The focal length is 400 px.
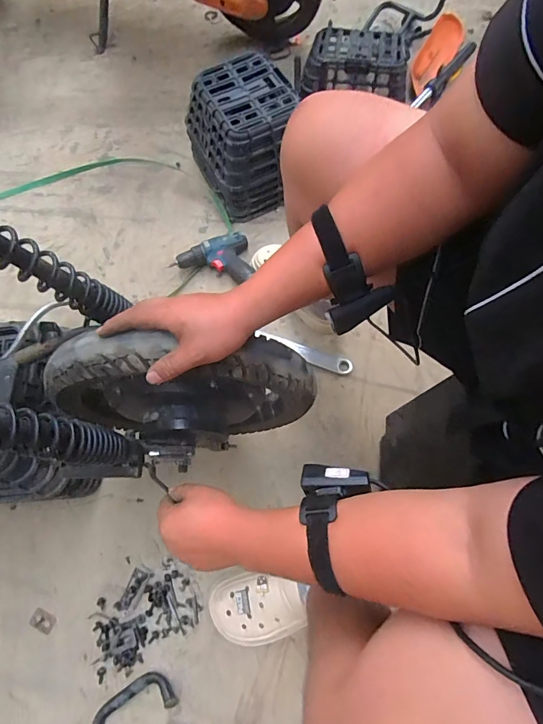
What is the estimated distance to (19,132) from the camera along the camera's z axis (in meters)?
1.162

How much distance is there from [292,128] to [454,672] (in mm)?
517

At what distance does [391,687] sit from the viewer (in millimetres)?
283

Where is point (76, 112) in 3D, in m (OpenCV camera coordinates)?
(-0.601, -0.764, 1.195)

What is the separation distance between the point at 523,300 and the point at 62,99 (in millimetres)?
1482

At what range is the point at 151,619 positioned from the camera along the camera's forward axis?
2.316ft

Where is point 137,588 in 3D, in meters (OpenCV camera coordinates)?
(-0.250, 0.418, 0.726)

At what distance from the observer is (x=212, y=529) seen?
0.400 meters

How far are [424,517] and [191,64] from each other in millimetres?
1529

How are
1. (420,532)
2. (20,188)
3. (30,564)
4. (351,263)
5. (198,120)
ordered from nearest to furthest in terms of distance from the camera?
(420,532), (351,263), (30,564), (198,120), (20,188)

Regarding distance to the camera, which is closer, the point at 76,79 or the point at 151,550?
the point at 151,550

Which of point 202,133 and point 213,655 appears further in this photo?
point 202,133

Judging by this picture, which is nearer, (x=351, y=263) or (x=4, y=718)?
(x=351, y=263)

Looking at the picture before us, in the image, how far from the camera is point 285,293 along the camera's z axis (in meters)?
0.397

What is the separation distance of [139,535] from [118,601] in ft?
0.372

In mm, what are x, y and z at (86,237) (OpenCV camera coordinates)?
(-487, -323, 1019)

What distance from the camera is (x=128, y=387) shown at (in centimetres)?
51.0

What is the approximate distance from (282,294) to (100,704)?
750 mm

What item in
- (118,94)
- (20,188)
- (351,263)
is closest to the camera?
(351,263)

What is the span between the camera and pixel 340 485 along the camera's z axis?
40.6 centimetres

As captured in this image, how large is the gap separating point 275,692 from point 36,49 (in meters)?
1.905

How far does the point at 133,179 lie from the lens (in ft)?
3.579

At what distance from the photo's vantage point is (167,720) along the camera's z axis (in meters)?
0.650
